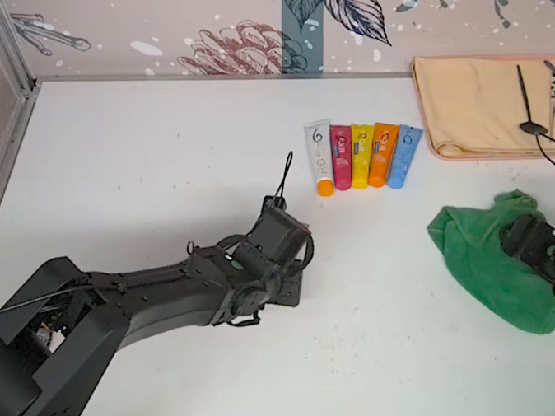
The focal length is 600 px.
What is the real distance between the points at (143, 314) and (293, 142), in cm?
64.0
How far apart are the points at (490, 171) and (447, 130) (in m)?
0.107
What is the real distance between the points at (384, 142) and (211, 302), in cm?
57.8
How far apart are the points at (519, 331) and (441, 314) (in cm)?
11.3
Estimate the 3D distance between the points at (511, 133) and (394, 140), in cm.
22.6
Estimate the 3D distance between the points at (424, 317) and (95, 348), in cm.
58.9
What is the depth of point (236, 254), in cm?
72.8
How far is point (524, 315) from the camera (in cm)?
89.6
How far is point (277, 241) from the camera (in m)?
0.715
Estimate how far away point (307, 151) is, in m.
1.111
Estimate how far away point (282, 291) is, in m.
0.830
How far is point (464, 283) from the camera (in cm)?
94.6
